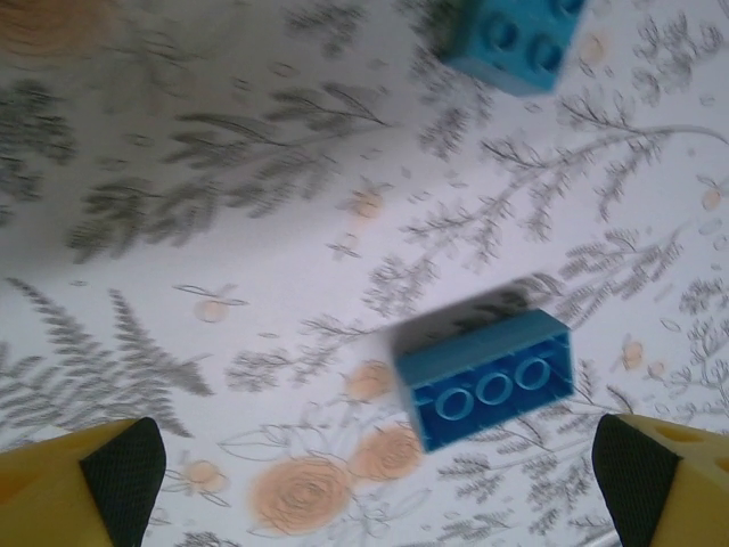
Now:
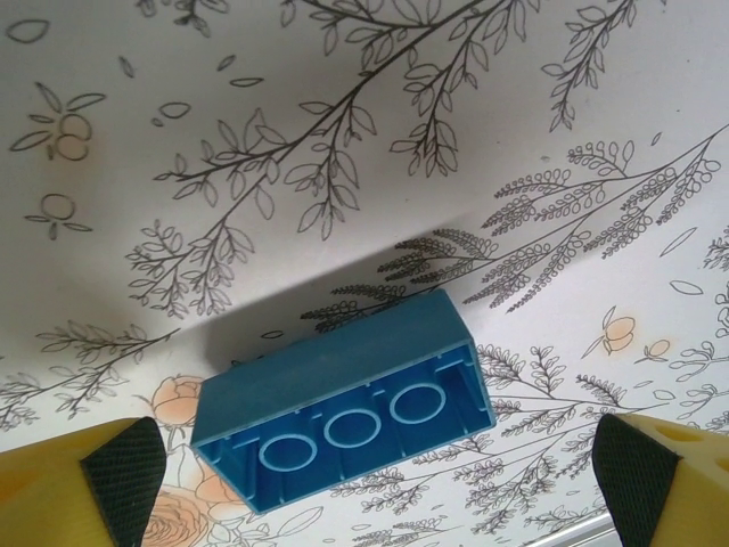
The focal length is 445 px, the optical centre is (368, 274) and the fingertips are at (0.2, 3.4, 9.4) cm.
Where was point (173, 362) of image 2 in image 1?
[371, 350]
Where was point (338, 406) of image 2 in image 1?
[489, 370]
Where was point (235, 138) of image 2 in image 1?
[446, 213]
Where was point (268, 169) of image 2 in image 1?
[458, 231]
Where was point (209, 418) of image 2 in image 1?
[417, 371]
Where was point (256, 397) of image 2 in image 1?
[441, 363]
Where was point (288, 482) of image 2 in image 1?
[450, 429]
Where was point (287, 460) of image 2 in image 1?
[453, 411]
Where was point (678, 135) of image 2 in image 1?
[660, 229]
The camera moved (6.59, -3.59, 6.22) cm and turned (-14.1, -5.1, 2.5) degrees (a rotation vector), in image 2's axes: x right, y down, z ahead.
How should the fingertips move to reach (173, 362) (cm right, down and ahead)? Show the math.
Match in image 1: (371, 350)
Lens distortion: small
Corrected for the turn = (371, 350) rotated by (14.1, 5.1, -2.5) degrees = (412, 239)
Shift in x = 412 - 173 = 239 px
Pixels from centre = 412 - 368 = 44 px
Depth = (focal length * move right - pixels from centre * move ahead) / shift = (445 * 6.59 - 44 * 6.22) / 239 = (2932.55 - 273.68) / 239 = 2658.87 / 239 = 11.1 cm
Right of the camera = (x - centre x) * depth / focal length = (173 - 368) * 11.1 / 445 = -4.9 cm
Down from the camera = (y - centre y) * depth / focal length = (362 - 274) * 11.1 / 445 = 2.2 cm
Offset = (right, down, depth) - fingertips = (-4.9, 2.2, 11.1) - (0.2, 3.4, 9.4) = (-5.1, -1.2, 1.7) cm
Between the fingers? no
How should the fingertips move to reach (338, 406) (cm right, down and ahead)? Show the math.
Match in image 1: (489, 370)
Lens distortion: small
Corrected for the turn = (489, 370) rotated by (14.1, 5.1, -2.5) degrees = (532, 254)
Shift in x = 532 - 338 = 194 px
Pixels from centre = 532 - 368 = 164 px
Depth = (focal length * move right - pixels from centre * move ahead) / shift = (445 * 6.59 - 164 * 6.22) / 194 = (2932.55 - 1020.08) / 194 = 1912.47 / 194 = 9.9 cm
Right of the camera = (x - centre x) * depth / focal length = (338 - 368) * 9.9 / 445 = -0.7 cm
Down from the camera = (y - centre y) * depth / focal length = (406 - 274) * 9.9 / 445 = 2.9 cm
Offset = (right, down, depth) - fingertips = (-0.7, 2.9, 9.9) - (0.2, 3.4, 9.4) = (-0.9, -0.5, 0.5) cm
Between the fingers? maybe
